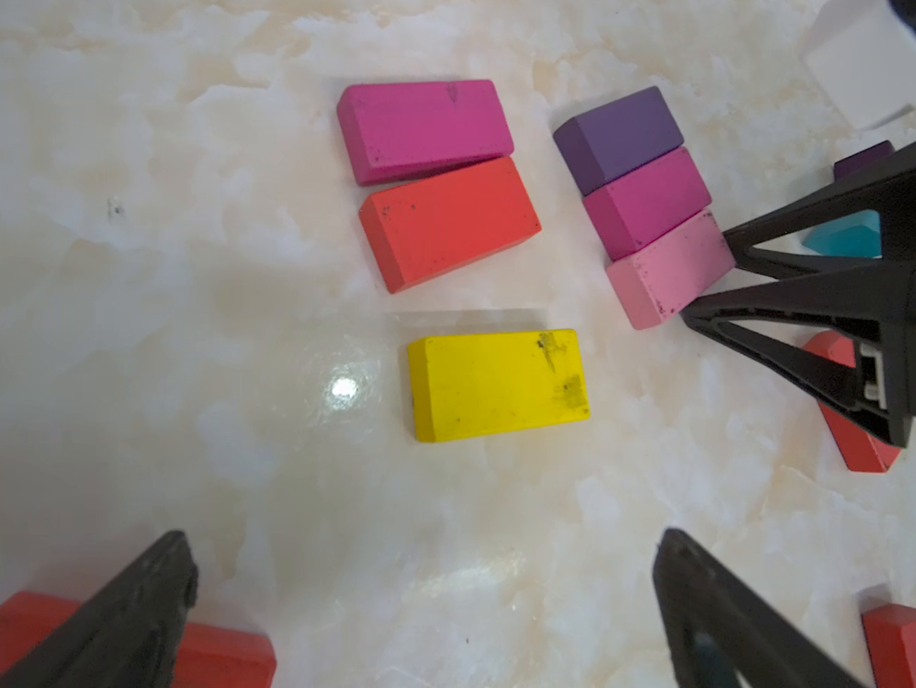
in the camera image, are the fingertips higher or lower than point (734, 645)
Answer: higher
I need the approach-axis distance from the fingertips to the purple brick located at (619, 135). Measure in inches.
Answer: 5.7
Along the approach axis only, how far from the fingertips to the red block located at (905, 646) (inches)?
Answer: 2.1
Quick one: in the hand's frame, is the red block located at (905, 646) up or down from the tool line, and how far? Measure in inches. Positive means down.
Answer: 5.1
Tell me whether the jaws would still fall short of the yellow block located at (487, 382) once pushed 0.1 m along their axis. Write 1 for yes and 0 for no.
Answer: 0
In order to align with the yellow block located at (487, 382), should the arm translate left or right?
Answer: right
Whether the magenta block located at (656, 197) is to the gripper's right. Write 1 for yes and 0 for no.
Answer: 1
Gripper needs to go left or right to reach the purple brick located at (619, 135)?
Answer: right
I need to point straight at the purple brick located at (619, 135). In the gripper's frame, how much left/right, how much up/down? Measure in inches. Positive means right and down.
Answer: [3.2, -2.0]
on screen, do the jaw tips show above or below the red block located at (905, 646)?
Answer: above
